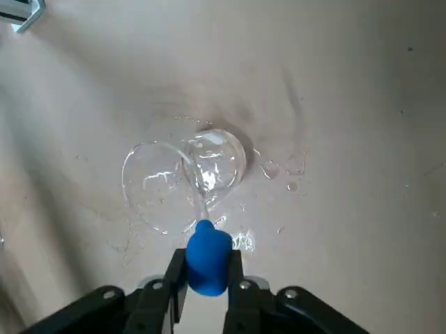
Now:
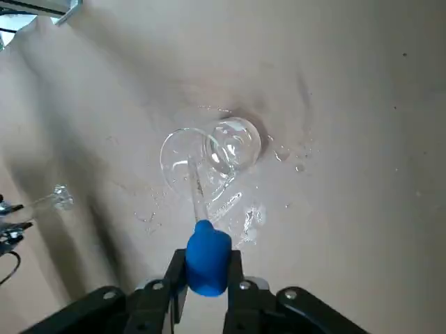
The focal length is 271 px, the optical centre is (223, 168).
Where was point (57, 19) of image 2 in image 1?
[18, 26]
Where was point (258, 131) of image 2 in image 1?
[242, 145]
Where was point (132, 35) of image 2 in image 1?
[99, 41]
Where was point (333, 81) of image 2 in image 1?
[326, 84]
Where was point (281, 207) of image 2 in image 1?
[272, 231]
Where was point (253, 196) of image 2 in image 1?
[239, 220]
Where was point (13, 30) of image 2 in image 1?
out of view
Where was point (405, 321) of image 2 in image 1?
out of view
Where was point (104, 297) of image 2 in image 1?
on the gripper
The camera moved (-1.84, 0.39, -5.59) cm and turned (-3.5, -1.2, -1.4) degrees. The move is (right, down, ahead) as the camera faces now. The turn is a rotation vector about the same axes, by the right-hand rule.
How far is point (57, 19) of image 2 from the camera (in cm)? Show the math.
In image 1: (18, 26)
Lens distortion: small
Corrected for the turn = (18, 26) rotated by (3.5, 1.2, 1.4) degrees = (24, 2)
Disparity in x = 24 - 57 = -33 px
Pixels from centre = 24 - 223 = -199 px
Depth = (focal length · move right - pixels from centre · move ahead) / disparity = (271 · (-1.84) - (-199) · (-5.59)) / (-33) = (-498.64 - 1112.41) / (-33) = -1611.05 / (-33) = 48.8 cm
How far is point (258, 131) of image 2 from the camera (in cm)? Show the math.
In image 1: (242, 145)
Lens distortion: small
Corrected for the turn = (242, 145) rotated by (3.5, 1.2, 1.4) degrees = (249, 129)
Disparity in x = 249 - 258 = -9 px, too small to triangulate
Depth ≈ 39.0 cm
